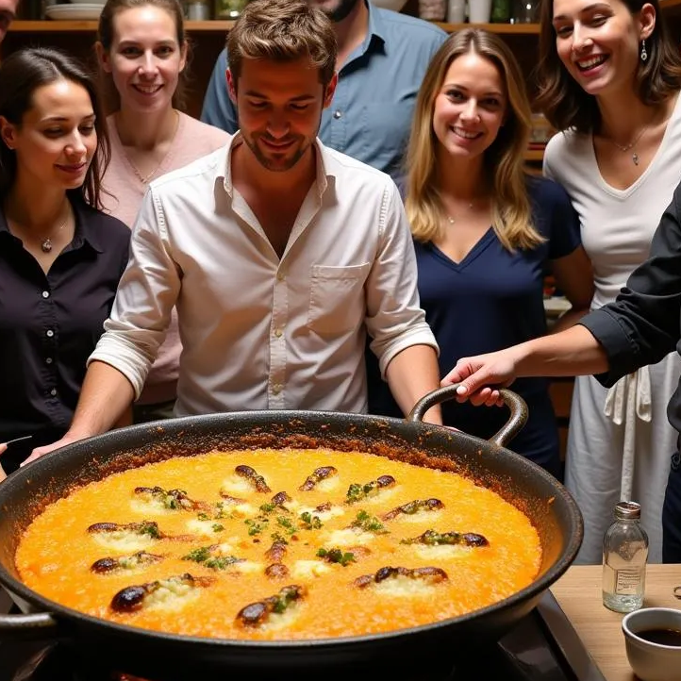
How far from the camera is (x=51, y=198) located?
2.53 m

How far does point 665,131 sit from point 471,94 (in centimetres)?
55

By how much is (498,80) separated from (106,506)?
63.3 inches

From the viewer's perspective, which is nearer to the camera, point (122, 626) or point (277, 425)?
point (122, 626)

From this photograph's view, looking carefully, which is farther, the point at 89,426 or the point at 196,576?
the point at 89,426

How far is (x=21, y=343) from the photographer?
2413mm

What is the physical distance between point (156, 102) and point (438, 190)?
34.2 inches

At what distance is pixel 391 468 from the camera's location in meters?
1.90

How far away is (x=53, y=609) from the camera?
3.74ft

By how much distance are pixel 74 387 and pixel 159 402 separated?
1.17 ft

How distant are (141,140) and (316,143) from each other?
0.94 meters

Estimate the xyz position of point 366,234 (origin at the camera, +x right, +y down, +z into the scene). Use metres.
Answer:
(0.06, -0.24, 2.33)

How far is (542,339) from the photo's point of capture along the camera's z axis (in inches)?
80.2

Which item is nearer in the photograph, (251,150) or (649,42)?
(251,150)

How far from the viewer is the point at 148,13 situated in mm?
3018

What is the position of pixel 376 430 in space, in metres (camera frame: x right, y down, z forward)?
(0.07, 0.16, 1.91)

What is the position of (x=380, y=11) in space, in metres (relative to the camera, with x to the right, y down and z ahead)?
(0.13, -1.10, 3.47)

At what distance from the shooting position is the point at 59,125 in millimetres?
2484

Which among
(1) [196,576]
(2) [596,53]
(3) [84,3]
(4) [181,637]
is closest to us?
(4) [181,637]

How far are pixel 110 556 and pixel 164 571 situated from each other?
11 cm

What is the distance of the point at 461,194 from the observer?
2849mm

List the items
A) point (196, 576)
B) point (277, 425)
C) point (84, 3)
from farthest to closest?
1. point (84, 3)
2. point (277, 425)
3. point (196, 576)

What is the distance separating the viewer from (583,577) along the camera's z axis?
5.64 ft
